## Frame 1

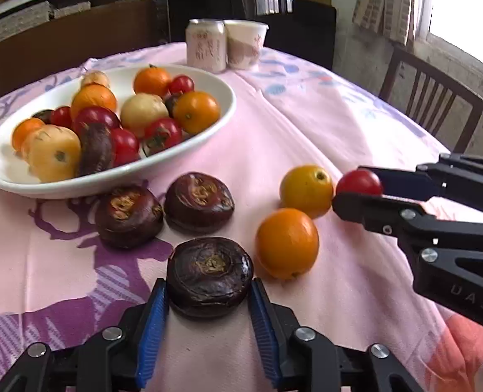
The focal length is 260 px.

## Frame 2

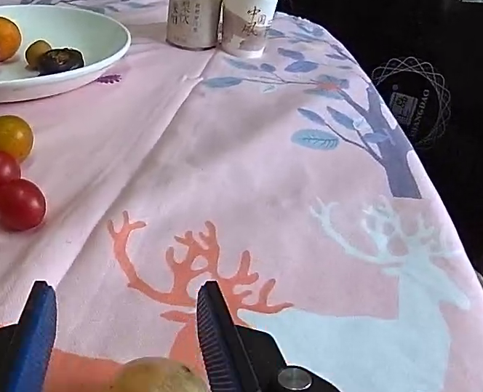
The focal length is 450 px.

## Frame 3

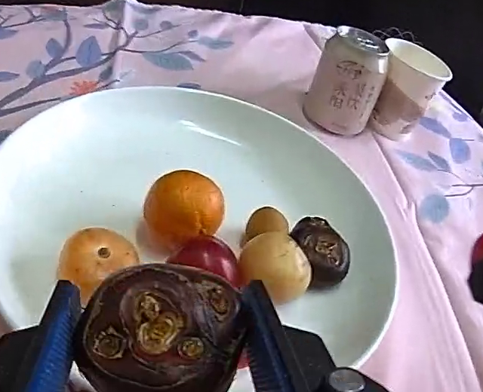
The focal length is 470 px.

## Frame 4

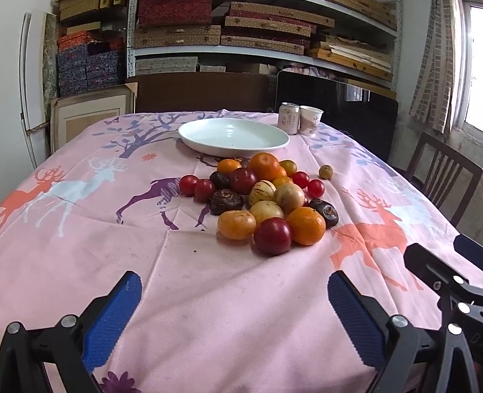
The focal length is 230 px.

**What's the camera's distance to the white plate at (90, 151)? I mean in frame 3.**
Close to 307 mm.

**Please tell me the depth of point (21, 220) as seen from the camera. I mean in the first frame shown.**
138 mm from the camera.

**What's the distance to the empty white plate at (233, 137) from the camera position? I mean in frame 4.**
That's 563 mm.

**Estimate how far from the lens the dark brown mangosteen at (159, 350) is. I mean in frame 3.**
Roughly 97 mm.

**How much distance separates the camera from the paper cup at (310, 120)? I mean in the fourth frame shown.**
About 627 mm from the camera.

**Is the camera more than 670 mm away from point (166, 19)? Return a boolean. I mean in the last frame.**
true

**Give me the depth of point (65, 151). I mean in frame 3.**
Maybe 293 mm.

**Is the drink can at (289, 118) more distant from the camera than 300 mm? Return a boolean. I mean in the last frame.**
true

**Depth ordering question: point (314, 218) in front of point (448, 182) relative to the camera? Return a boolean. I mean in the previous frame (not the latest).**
true

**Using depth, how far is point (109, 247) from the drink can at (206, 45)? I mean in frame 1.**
I get 333 mm.

